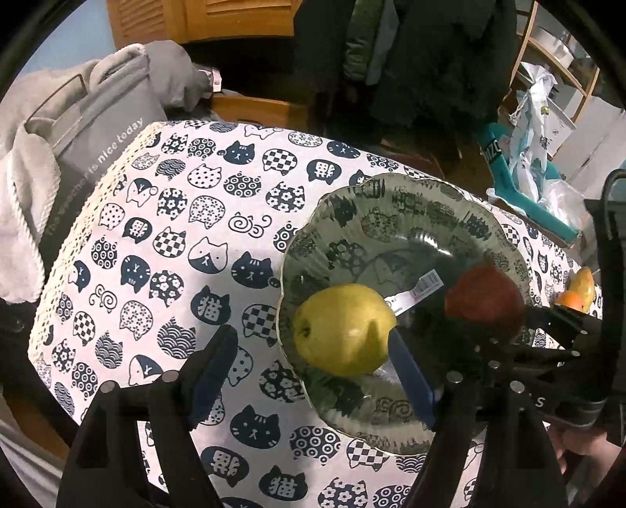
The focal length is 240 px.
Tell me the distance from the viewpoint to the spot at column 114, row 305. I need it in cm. About 18.5cm.
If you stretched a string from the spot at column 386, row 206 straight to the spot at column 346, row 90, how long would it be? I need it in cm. Approximately 34.9cm.
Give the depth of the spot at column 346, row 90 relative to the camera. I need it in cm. Estimated at 41.2cm.
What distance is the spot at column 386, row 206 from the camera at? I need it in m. Close to 0.248m.
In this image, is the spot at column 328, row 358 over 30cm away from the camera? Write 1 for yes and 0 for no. 0
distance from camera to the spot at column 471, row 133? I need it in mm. It's 421mm away.
